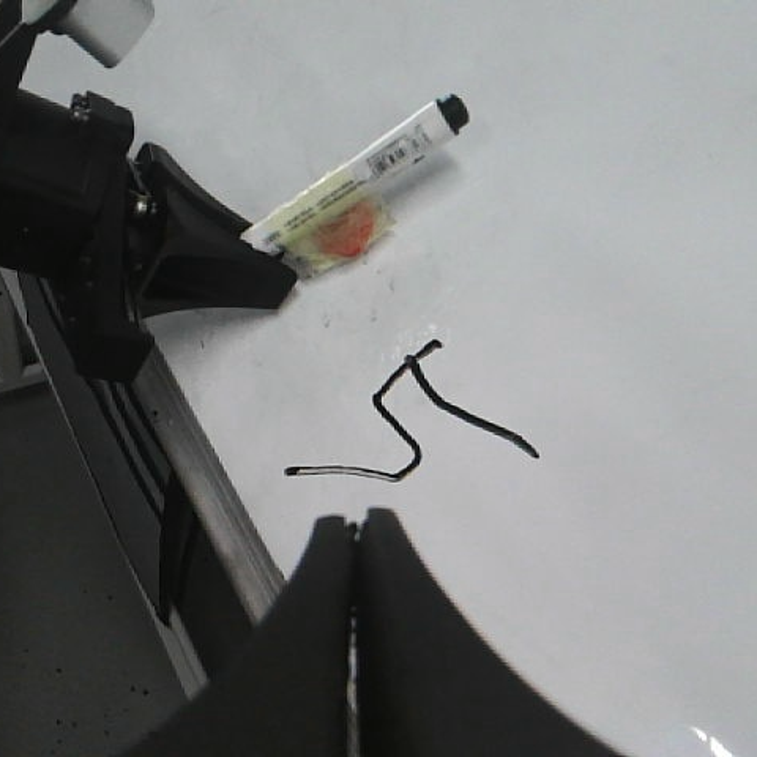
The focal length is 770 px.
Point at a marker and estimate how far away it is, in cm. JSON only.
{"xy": [431, 126], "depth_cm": 31.2}
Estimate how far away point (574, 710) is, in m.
0.255
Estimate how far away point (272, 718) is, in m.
0.064
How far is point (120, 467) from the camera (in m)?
0.375
